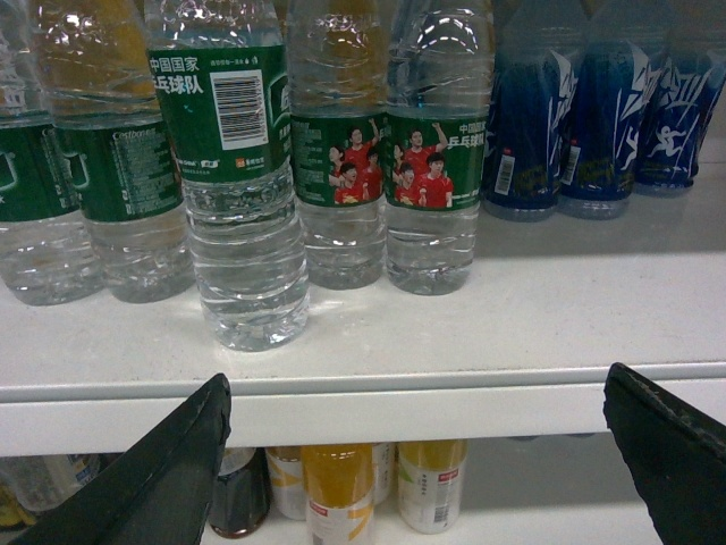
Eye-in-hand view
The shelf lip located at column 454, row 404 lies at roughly 23.9 cm from the camera.
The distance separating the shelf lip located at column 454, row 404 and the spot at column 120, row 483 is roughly 19.2 cm.
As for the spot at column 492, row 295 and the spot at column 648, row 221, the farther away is the spot at column 648, row 221.
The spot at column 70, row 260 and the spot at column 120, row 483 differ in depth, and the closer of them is the spot at column 120, row 483.
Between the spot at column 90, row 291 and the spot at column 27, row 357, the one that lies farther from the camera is the spot at column 90, row 291.
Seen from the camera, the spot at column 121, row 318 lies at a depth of 29.1 cm.
